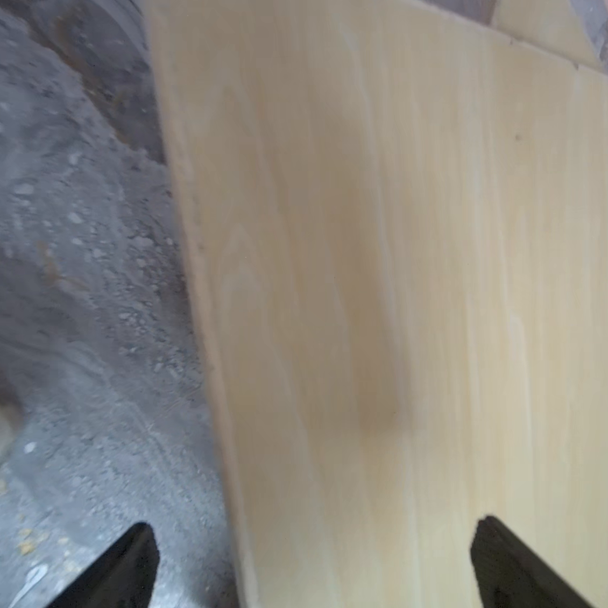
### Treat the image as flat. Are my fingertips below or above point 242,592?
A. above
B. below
A.

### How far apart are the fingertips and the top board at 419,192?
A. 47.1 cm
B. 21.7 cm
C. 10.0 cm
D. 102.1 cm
C.

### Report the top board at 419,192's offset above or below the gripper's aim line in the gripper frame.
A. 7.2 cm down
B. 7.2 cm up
B.

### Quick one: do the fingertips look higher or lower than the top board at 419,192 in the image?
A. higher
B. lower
B.

